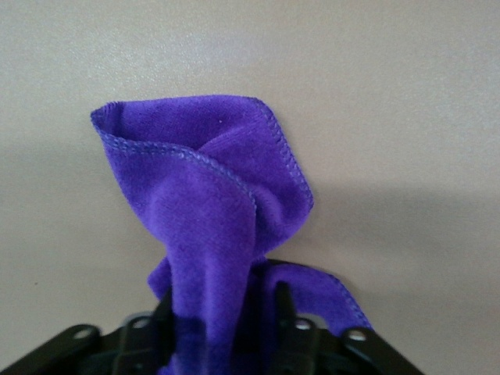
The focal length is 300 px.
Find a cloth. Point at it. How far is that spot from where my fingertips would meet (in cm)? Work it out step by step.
Where the fingertips would meet: at (231, 298), depth ≈ 16.4 cm
Cloth: at (205, 168), depth ≈ 12.7 cm
Ahead = object depth - fingertip depth = 12.7 - 16.4 = -3.7 cm
Right of the fingertips ≈ -0.8 cm
Down from the fingertips ≈ -6.8 cm
Straight-line distance = √(ahead² + right² + down²) = √((-3.7)² + (-0.8)² + (-6.8)²) = 7.8 cm
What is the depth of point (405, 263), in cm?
16.5
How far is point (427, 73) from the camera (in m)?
0.15
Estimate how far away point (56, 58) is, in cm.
15.6
